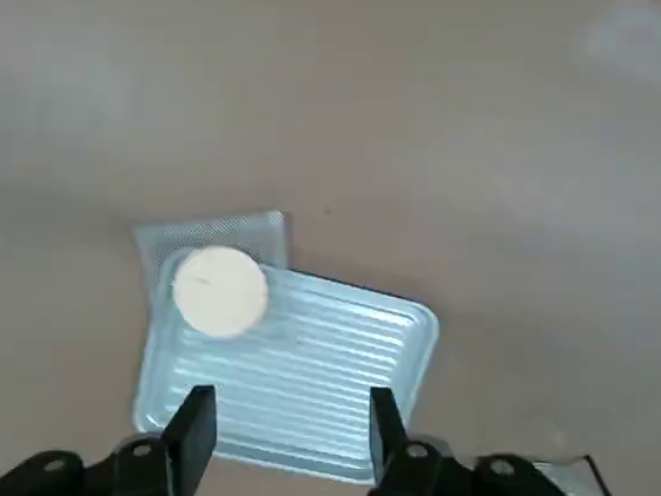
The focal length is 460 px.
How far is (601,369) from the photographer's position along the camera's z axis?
0.47m

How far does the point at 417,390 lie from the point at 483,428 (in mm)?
86

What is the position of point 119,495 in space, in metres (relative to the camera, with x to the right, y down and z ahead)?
(-0.039, 0.045, 0.081)

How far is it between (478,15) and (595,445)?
17.61 inches

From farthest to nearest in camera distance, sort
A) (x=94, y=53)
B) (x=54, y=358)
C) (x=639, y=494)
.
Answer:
(x=639, y=494), (x=54, y=358), (x=94, y=53)

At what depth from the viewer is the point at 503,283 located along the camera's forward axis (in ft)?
1.45

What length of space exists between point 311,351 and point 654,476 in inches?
16.01

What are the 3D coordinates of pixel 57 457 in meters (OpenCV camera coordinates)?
(-0.062, 0.047, 0.099)

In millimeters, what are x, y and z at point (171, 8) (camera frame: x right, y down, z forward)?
(-129, -194, 369)

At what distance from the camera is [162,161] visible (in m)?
0.39

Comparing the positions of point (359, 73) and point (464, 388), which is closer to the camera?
point (359, 73)

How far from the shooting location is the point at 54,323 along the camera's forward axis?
1.356ft

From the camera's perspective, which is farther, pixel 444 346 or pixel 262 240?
pixel 444 346

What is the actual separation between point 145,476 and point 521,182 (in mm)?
407

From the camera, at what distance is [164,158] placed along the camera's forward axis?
1.288 ft

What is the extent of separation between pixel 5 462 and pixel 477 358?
0.48 m

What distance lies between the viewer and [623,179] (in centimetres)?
42.9

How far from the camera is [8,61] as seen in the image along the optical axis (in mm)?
367

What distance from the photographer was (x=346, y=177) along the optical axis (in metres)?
0.41

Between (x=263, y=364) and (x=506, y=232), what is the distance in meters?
0.26

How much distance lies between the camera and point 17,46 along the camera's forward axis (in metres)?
0.36

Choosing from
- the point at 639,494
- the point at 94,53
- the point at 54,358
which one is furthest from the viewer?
the point at 639,494

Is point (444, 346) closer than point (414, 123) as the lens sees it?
No
